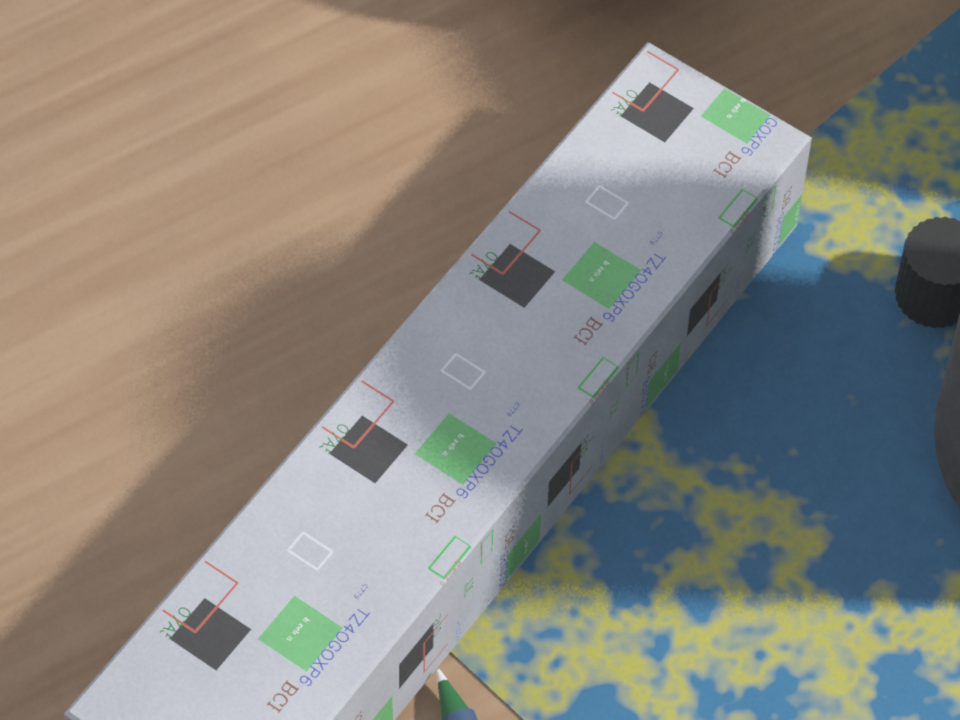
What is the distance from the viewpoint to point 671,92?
2.467ft

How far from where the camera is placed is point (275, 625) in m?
0.684

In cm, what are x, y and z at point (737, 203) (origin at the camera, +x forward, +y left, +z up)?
(73.7, -5.5, 3.3)

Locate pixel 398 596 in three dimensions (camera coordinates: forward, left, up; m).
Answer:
(0.688, 0.016, -0.047)

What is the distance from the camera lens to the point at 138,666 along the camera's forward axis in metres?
0.679

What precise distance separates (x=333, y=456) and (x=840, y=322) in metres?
0.127

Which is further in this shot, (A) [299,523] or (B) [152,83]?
(B) [152,83]

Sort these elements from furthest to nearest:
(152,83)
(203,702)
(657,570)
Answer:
1. (152,83)
2. (657,570)
3. (203,702)

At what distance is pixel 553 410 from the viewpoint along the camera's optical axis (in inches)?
27.97

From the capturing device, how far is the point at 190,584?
27.12 inches

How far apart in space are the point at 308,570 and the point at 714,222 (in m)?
0.118

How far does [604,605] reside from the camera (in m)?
0.728

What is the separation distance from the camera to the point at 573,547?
0.735 metres

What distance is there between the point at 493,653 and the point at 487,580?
1.7cm

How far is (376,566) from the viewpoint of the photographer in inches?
27.22

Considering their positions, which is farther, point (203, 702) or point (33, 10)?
point (33, 10)

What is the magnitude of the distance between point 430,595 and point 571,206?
9.7cm

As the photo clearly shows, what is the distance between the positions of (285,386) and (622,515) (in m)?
0.079

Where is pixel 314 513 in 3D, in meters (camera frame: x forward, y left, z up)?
(0.697, 0.033, -0.031)

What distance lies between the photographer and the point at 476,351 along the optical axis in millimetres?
717

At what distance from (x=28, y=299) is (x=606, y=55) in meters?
0.145

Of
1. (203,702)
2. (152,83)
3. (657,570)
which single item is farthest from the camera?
(152,83)

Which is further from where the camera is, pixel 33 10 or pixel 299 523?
pixel 33 10
